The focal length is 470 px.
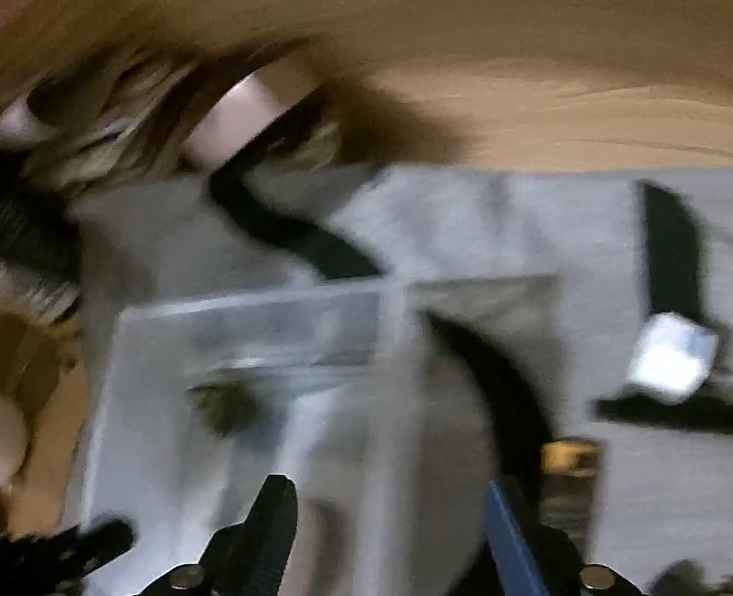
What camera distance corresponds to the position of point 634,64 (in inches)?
9.40

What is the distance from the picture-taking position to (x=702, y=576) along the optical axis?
0.146 metres

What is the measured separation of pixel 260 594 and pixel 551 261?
0.764 ft

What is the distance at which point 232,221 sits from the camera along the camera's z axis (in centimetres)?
28.7

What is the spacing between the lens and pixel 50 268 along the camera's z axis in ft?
0.834

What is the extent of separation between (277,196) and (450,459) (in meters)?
0.183

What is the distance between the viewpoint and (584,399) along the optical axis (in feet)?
0.692

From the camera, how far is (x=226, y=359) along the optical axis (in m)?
0.271

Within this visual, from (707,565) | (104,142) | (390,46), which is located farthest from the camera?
(390,46)

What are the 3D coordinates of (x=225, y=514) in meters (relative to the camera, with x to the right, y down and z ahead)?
(-0.082, 0.119, 0.234)

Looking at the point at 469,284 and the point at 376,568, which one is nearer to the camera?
the point at 376,568

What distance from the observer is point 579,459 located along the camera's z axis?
0.192 metres

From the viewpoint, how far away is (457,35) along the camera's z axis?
262 mm

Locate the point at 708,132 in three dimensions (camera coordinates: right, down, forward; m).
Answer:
(0.240, -0.132, 0.255)

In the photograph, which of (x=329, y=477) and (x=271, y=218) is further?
(x=271, y=218)

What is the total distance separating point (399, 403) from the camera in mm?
240

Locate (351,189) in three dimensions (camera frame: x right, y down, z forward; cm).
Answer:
(-1.0, -7.0, 29.5)

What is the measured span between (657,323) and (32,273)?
0.356m

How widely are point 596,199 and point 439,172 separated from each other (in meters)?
0.097

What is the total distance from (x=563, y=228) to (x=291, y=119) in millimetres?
190

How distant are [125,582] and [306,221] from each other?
244mm

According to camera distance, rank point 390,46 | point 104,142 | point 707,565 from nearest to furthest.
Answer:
point 707,565, point 104,142, point 390,46

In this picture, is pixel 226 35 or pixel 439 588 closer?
pixel 439 588
